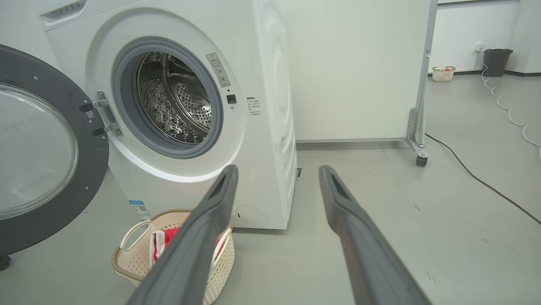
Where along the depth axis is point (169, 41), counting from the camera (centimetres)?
around 45.9 cm
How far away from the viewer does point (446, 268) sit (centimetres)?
around 51.0 cm
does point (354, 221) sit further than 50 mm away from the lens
yes
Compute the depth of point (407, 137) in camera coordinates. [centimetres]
around 102.6 cm
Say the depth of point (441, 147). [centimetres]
around 104.2 cm
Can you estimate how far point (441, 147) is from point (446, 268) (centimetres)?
around 75.7 cm
